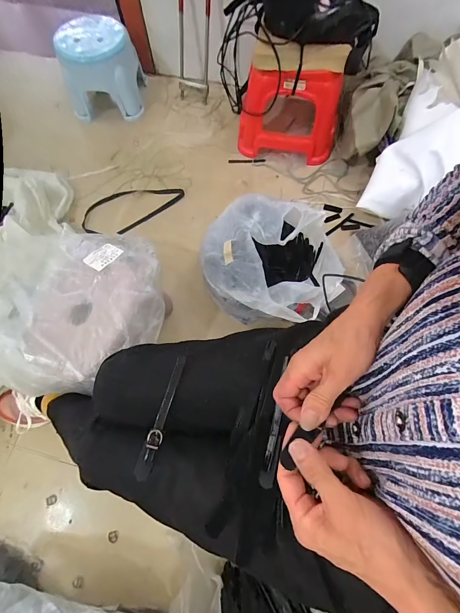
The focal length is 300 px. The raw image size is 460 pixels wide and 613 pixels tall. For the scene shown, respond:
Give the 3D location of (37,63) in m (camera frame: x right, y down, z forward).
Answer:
(-0.777, -0.980, 1.199)

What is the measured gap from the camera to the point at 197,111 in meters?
1.12

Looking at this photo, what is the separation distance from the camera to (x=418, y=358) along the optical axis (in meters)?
0.19

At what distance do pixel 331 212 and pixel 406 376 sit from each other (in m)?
0.83

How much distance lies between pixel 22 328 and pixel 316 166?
37.89 inches

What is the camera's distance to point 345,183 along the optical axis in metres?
0.99

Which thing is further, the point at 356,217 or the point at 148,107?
the point at 148,107

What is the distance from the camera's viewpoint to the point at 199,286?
856 millimetres

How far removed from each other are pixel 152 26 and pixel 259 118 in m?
0.56

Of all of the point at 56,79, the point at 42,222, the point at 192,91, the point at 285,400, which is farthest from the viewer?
the point at 56,79

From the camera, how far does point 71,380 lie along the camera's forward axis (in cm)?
55.8

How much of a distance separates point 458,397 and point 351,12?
0.97m

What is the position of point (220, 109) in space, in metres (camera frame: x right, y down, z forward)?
(-0.037, -0.743, 1.120)

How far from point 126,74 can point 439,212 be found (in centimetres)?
113.6

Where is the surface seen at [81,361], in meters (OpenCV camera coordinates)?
(-0.282, 0.104, 0.565)

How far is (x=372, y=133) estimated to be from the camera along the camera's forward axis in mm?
846

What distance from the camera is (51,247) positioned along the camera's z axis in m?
0.69

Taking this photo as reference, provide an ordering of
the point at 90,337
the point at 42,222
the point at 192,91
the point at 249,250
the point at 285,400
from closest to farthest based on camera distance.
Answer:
the point at 285,400, the point at 90,337, the point at 249,250, the point at 42,222, the point at 192,91

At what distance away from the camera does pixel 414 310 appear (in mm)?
208

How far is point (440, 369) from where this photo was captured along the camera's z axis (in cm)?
17.1

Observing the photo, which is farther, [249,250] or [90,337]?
[249,250]

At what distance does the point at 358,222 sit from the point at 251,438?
820mm

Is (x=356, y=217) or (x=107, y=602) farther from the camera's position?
(x=356, y=217)
